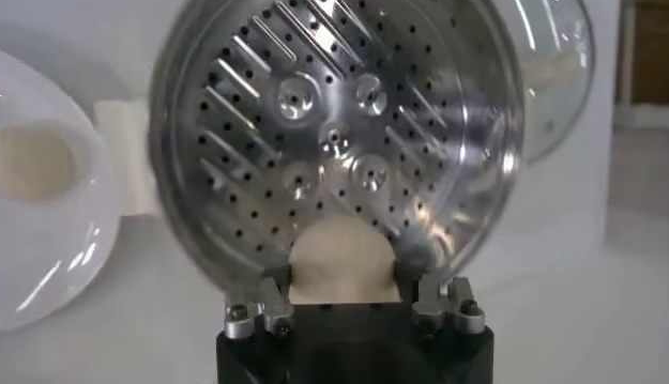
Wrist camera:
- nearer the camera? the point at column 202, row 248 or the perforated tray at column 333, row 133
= point at column 202, row 248
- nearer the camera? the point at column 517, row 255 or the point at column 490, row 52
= point at column 490, row 52
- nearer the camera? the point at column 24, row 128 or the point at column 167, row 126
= point at column 167, row 126
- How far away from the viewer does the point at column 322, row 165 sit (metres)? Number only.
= 0.333
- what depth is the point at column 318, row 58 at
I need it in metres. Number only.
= 0.312
